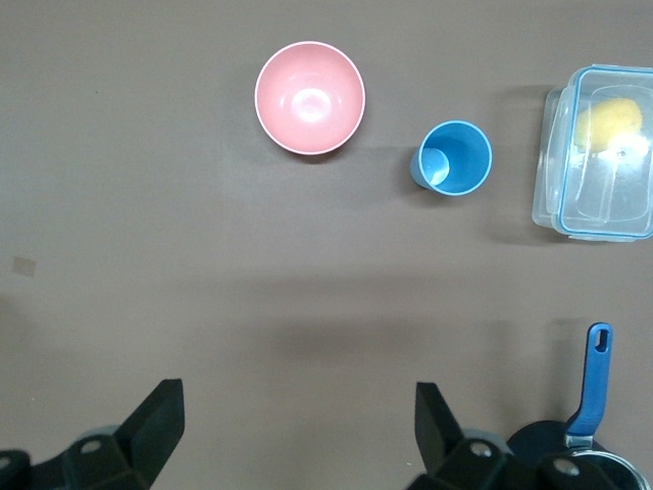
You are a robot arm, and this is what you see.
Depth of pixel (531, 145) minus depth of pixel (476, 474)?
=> 45.4 cm.
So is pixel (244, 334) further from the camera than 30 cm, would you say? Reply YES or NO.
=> YES.
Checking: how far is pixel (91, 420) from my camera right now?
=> 57.2 cm.
